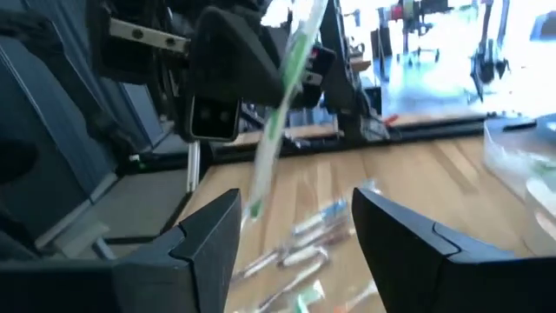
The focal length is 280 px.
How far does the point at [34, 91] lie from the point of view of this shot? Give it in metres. Close to 2.087 metres.
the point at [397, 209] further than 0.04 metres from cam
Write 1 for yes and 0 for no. 1
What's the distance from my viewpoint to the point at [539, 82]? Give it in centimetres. Somewhere near 290.0 centimetres.
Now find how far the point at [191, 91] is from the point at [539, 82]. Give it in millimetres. roughly 3940 millimetres
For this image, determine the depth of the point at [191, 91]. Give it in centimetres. That's 19.3 centimetres.
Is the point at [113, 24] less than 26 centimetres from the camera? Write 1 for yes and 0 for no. 1
